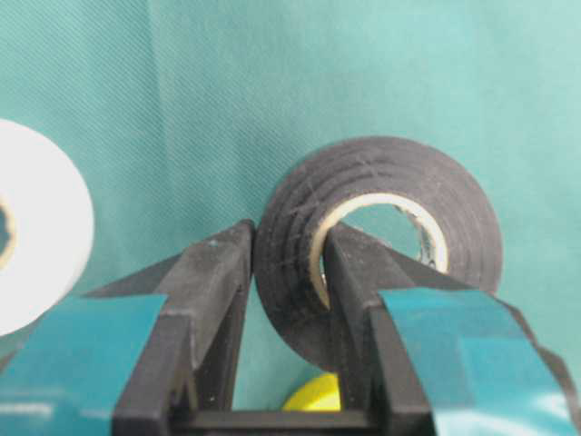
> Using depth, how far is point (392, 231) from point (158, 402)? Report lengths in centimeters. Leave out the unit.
16
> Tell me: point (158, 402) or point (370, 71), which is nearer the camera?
point (158, 402)
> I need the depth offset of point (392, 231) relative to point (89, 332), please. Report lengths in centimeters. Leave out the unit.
14
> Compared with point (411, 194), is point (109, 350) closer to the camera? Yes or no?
yes
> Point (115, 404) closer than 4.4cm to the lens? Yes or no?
no
